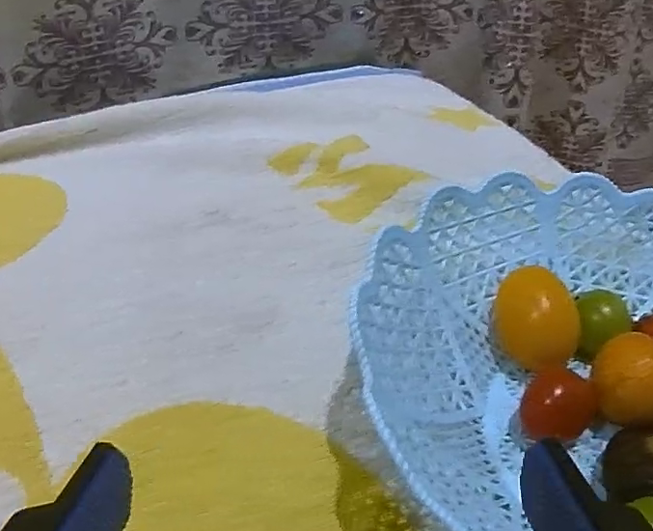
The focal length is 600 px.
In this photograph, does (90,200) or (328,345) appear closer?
(328,345)

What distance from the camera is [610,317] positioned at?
22.7 centimetres

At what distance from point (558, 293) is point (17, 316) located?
25.2 centimetres

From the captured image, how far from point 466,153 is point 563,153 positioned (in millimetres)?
331

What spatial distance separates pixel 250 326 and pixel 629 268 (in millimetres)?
181

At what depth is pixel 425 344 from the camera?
219 mm

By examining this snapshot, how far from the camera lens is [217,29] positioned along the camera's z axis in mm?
509

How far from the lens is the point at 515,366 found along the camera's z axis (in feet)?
0.774

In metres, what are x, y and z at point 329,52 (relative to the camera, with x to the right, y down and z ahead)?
(0.003, -0.210, 0.559)

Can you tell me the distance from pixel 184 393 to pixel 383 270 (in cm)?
9.7

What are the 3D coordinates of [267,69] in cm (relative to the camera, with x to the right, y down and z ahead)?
(-5.7, -18.9, 55.1)

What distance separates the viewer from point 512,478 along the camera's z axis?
0.193 m

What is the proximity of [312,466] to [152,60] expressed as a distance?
0.416m

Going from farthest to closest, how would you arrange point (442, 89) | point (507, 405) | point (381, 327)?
1. point (442, 89)
2. point (507, 405)
3. point (381, 327)

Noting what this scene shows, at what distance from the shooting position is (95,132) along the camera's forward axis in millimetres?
404

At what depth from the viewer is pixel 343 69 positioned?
20.98 inches

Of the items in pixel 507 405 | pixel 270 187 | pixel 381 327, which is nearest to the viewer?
pixel 381 327

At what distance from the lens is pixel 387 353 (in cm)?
19.2

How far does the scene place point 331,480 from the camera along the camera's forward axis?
0.203 m

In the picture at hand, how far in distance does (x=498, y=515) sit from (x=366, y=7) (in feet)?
1.613

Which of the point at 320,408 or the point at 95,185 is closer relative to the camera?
the point at 320,408

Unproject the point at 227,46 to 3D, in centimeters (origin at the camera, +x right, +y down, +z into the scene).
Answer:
(-9.2, -20.5, 52.3)

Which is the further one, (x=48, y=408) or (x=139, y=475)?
(x=48, y=408)
